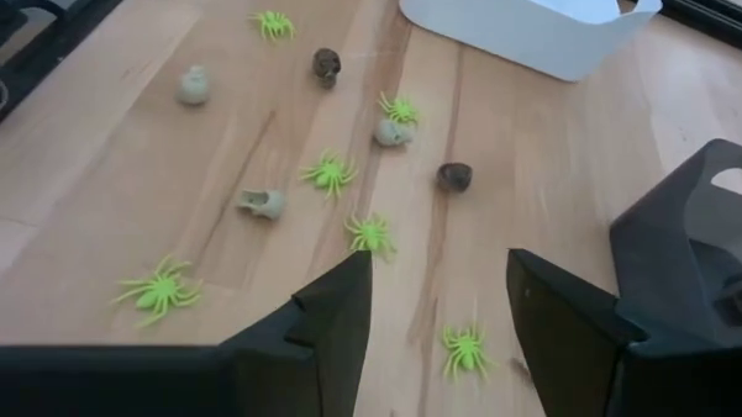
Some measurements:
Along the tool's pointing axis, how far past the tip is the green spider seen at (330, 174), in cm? 12.6 centimeters
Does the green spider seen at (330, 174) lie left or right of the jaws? left
